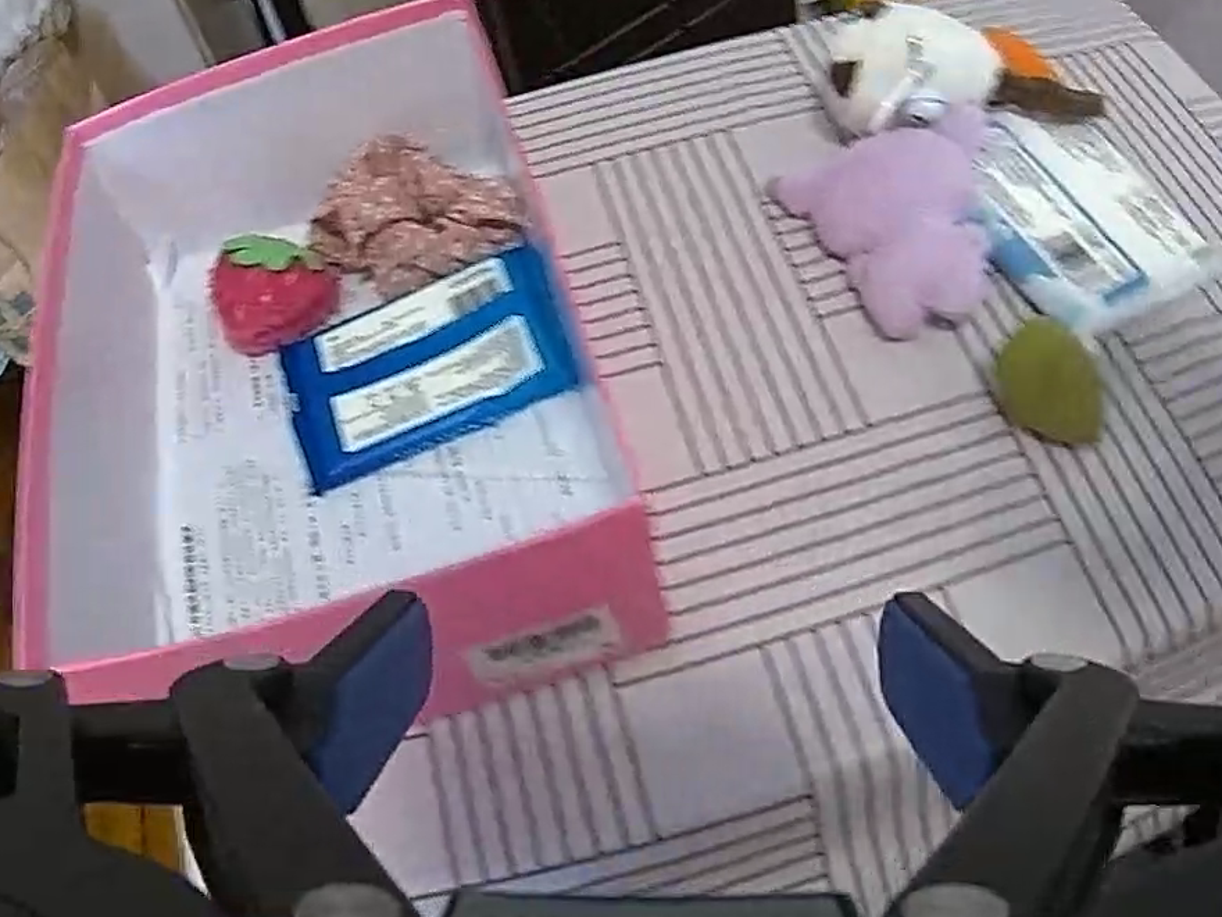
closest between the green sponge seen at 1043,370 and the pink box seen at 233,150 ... the green sponge
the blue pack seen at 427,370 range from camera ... 445 mm
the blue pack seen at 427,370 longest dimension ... 127 mm
